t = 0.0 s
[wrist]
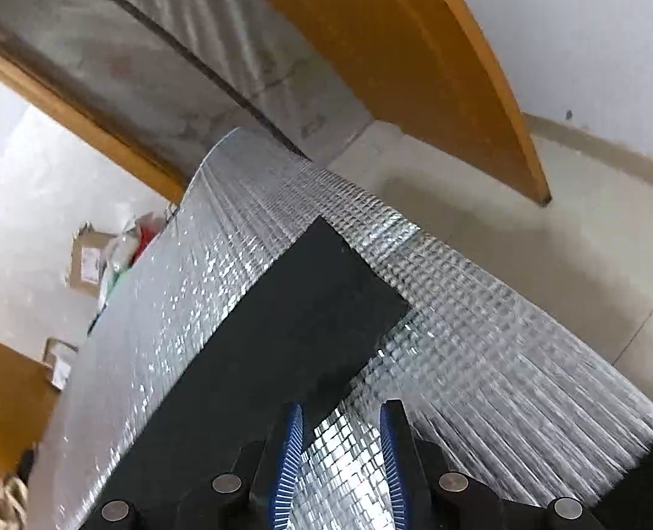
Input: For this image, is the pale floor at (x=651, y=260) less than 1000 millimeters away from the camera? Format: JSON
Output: {"result": true}
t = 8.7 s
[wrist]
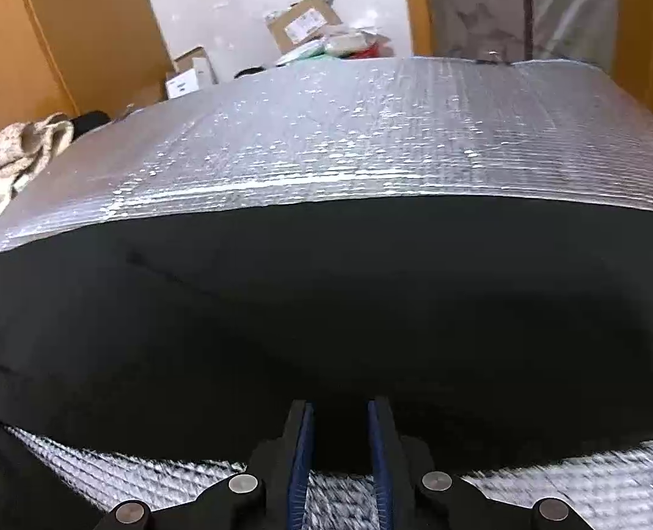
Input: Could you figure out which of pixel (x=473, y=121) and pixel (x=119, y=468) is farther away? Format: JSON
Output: {"result": "pixel (x=473, y=121)"}
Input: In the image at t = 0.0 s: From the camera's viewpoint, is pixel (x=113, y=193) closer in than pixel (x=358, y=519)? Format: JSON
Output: {"result": false}
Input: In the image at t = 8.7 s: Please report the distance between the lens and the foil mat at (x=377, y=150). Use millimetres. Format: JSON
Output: {"result_mm": 247}
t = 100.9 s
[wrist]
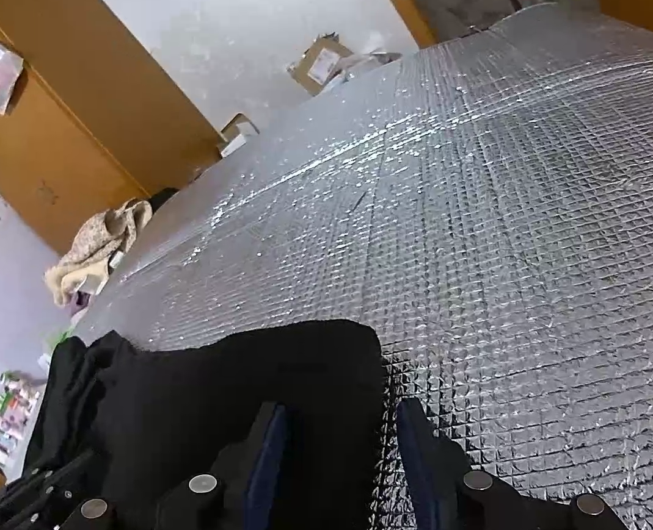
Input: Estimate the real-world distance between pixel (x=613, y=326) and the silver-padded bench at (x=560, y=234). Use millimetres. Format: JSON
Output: {"result_mm": 51}
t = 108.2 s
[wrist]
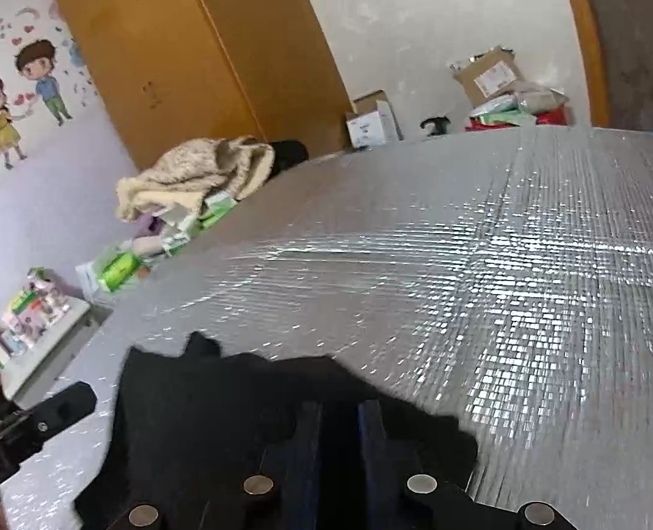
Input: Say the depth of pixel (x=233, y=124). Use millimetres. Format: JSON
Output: {"result_mm": 1152}
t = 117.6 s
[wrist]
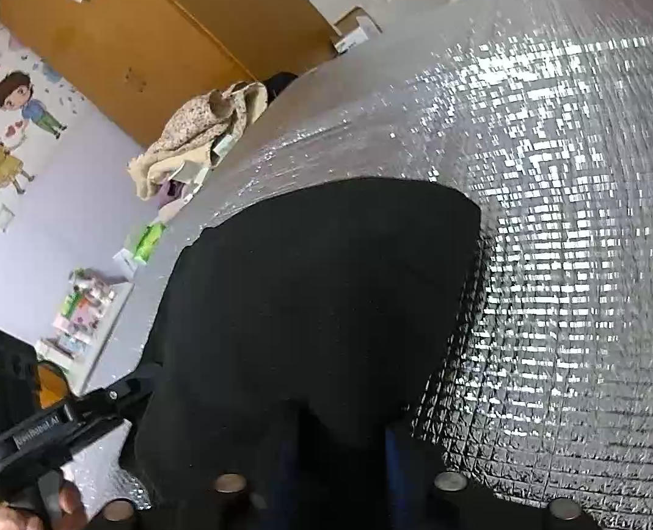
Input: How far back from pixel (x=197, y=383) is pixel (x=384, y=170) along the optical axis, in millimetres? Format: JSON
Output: {"result_mm": 87}
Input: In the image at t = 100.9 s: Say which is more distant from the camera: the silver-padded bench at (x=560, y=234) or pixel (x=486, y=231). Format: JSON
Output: {"result": "pixel (x=486, y=231)"}
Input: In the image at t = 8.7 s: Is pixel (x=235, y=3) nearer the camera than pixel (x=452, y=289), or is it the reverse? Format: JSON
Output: {"result": "pixel (x=452, y=289)"}
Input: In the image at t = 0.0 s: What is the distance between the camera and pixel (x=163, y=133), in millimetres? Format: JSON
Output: {"result_mm": 1383}
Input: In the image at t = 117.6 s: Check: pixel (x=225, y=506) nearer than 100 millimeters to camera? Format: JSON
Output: {"result": true}
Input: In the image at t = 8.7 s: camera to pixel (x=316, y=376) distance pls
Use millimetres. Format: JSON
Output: {"result_mm": 137}
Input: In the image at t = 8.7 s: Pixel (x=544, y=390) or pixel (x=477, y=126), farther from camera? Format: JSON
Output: {"result": "pixel (x=477, y=126)"}
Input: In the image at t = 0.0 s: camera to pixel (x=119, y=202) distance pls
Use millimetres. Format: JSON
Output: {"result_mm": 1202}
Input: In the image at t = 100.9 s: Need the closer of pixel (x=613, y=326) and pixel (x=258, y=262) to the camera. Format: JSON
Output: {"result": "pixel (x=613, y=326)"}
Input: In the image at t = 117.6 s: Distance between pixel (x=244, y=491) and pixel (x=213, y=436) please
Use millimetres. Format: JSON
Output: {"result_mm": 73}
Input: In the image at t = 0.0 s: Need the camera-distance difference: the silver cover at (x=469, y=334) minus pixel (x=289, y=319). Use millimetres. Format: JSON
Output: {"result_mm": -69}
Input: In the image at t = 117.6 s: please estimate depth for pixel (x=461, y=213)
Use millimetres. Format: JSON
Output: {"result_mm": 142}
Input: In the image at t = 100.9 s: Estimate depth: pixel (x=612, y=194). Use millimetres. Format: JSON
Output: {"result_mm": 132}
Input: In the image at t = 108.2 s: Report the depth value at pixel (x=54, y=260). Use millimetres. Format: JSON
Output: {"result_mm": 1298}
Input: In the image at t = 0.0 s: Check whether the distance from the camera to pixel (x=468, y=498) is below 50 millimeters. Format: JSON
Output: {"result": false}
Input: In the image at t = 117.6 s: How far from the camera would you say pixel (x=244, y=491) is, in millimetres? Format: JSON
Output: {"result_mm": 69}
